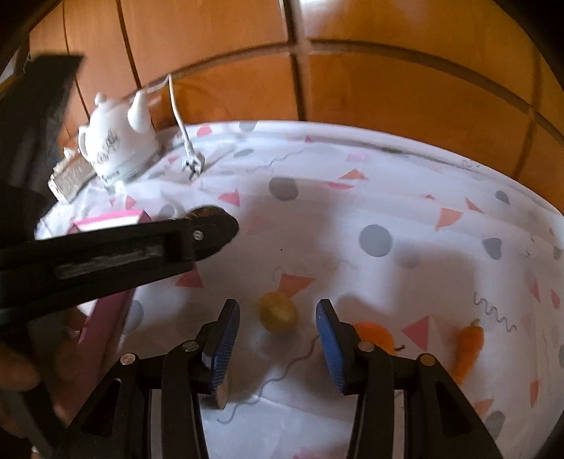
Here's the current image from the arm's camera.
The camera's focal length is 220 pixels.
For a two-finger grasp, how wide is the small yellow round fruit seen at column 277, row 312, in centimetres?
My estimate is 2.4cm.

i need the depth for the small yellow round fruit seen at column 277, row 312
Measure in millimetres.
Roughly 126mm.

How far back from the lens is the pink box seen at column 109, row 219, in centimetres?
It's about 20.4cm away.

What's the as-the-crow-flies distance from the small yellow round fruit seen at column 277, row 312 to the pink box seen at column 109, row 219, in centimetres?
I get 22.8cm.

